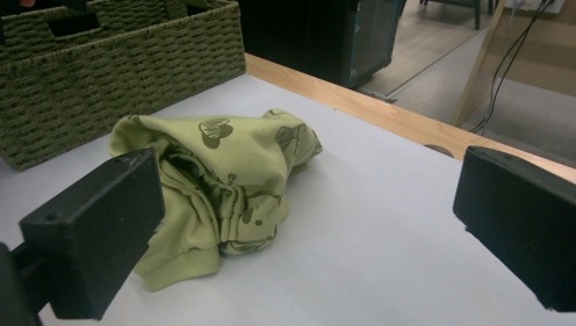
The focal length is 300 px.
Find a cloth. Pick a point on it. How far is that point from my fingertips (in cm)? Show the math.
Where the fingertips would meet: pixel (310, 180), depth ≈ 11.2 cm
Cloth: pixel (228, 158), depth ≈ 21.5 cm
Ahead = object depth - fingertip depth = 21.5 - 11.2 = 10.3 cm
Right of the fingertips ≈ -5.1 cm
Down from the fingertips ≈ -1.0 cm
Total distance = sqrt(ahead^2 + right^2 + down^2) = sqrt(10.3^2 + (-5.1)^2 + (-1.0)^2) = 11.5 cm
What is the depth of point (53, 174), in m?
0.356
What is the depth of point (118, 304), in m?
0.239
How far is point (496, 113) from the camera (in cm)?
169.9
